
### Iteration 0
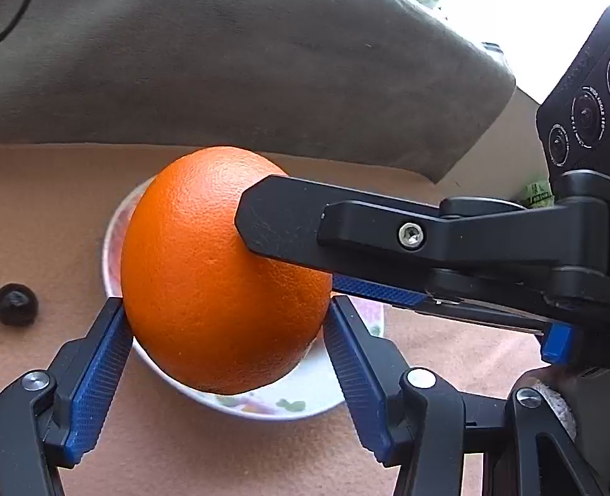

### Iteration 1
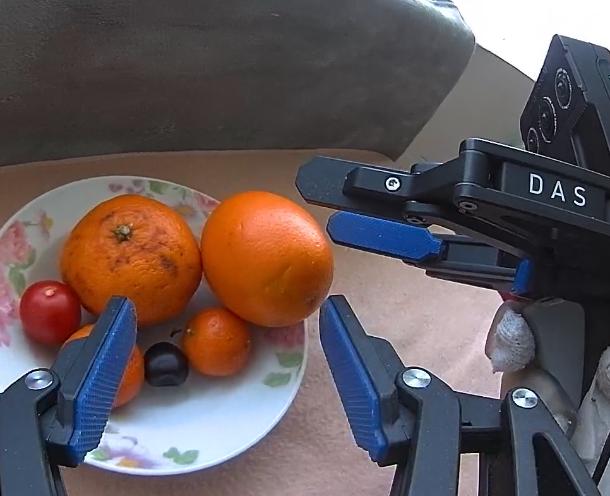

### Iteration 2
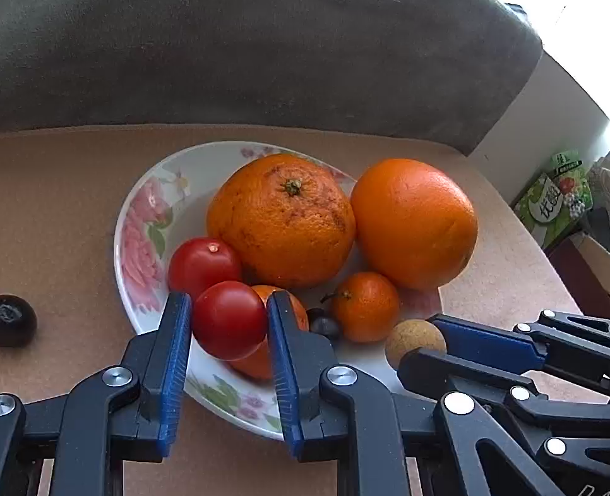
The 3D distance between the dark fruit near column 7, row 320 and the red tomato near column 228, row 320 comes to 8.8 cm.
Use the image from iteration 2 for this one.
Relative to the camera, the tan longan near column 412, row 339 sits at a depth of 15.2 cm.
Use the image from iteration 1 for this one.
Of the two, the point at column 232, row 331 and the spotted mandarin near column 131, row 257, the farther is the point at column 232, row 331.
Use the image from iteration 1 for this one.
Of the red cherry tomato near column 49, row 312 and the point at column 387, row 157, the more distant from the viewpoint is the point at column 387, row 157.
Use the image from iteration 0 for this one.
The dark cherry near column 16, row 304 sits 14.7 cm from the camera.
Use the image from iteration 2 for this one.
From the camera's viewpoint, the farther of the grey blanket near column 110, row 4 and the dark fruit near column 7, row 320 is the grey blanket.
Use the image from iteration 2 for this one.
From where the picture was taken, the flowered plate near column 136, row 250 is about 15.6 cm away.
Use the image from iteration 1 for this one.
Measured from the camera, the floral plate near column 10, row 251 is 16.1 cm away.
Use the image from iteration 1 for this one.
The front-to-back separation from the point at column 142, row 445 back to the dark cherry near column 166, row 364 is 3.2 cm.
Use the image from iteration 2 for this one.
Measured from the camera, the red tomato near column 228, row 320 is 11.1 cm away.
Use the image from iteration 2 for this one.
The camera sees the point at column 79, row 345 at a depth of 14.2 cm.
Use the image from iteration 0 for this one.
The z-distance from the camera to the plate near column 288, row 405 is 18.5 cm.
